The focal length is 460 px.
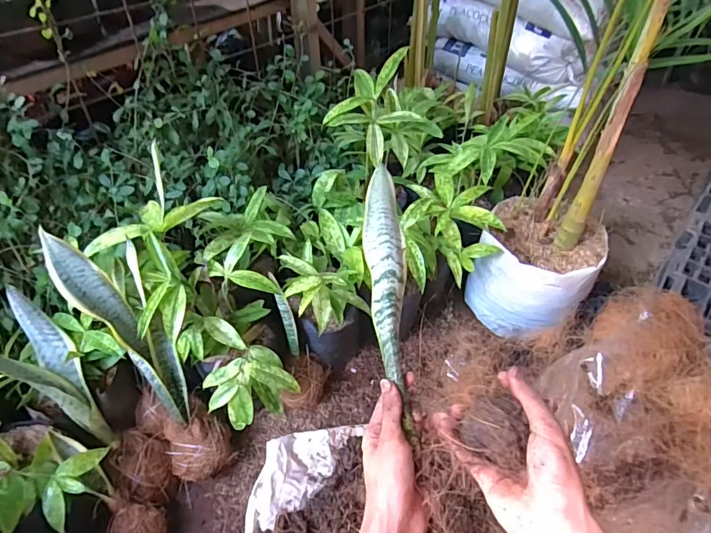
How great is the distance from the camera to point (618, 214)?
127.7 centimetres

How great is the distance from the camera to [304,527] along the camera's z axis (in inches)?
27.47

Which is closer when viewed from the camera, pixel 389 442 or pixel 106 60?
pixel 389 442

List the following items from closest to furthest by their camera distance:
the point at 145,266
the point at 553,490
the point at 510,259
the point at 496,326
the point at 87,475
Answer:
1. the point at 553,490
2. the point at 87,475
3. the point at 145,266
4. the point at 510,259
5. the point at 496,326

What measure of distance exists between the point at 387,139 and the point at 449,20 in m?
0.741

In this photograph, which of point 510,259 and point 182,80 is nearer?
point 510,259

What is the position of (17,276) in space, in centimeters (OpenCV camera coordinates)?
(-59.3, 1.8, 80.7)

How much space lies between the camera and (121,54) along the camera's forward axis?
97.1cm

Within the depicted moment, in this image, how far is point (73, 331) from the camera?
2.526 feet

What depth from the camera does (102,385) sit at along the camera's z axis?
0.756m

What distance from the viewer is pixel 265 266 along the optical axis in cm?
94.9

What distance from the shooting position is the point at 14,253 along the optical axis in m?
0.797

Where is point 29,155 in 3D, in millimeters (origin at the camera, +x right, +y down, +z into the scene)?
(-594, -203, 837)

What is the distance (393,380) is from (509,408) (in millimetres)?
121

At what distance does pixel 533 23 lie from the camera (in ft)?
4.419

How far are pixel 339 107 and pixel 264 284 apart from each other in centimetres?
43.7

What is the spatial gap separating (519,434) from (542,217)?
0.627m

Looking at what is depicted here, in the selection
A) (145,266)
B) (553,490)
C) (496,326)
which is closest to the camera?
(553,490)

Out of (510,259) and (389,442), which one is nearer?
(389,442)

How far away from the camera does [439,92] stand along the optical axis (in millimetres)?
1279

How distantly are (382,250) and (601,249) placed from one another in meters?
0.566

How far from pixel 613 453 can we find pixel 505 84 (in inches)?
46.54

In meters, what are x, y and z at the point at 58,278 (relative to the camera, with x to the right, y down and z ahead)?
(-0.428, 0.018, 0.663)
